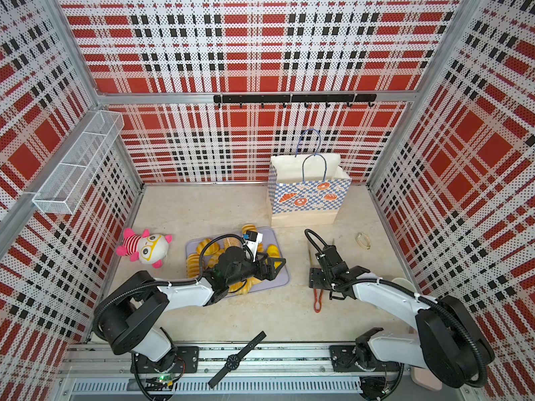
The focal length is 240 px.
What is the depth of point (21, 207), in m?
0.593
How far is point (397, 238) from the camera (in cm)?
107.1
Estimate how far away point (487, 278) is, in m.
0.681
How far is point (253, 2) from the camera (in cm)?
71.1
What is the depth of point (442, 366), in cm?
42.8
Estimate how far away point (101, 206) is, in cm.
96.6
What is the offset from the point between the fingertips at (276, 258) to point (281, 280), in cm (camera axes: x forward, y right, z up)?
8.6, 3.2, -10.2
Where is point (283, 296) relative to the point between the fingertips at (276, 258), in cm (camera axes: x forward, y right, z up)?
5.5, 3.2, -15.0
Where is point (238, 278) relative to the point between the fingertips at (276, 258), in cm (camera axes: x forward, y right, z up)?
-10.4, -12.3, -3.9
